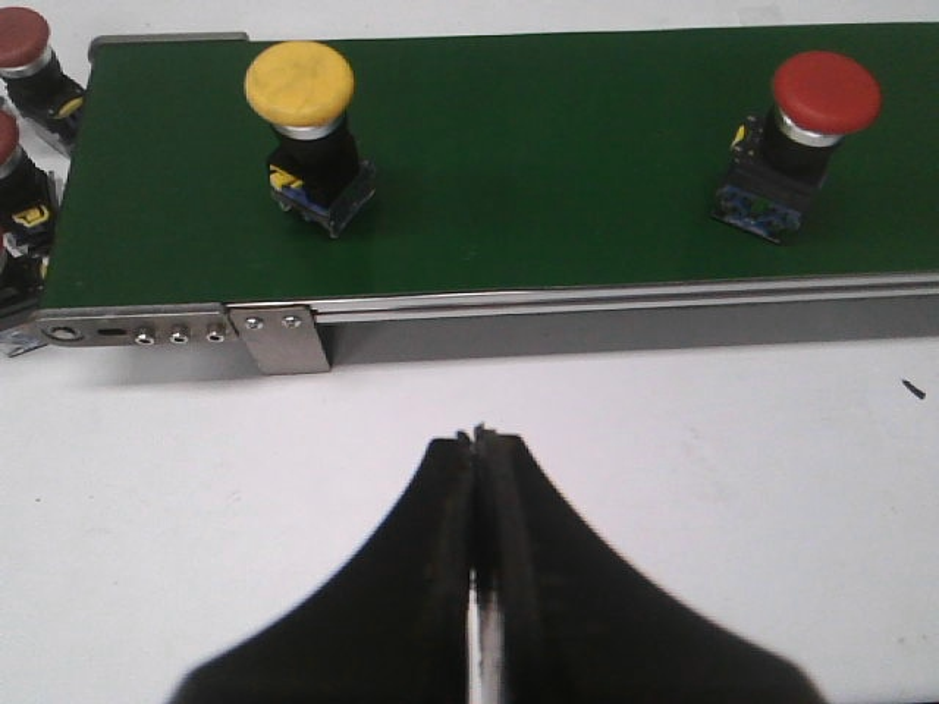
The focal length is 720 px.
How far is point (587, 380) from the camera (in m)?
0.36
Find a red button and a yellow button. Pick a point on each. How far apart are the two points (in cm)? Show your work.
Red button: at (823, 88), depth ≈ 27.2 cm
Yellow button: at (298, 81), depth ≈ 25.8 cm
Offset across the image ≈ 19.4 cm
Depth offset = 27.2 − 25.8 = 1.4 cm
Straight-line distance = √(offset across the image² + depth offset²) = √(19.4² + 1.4²) = 19.5 cm
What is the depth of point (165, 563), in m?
0.32
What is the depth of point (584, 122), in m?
0.35
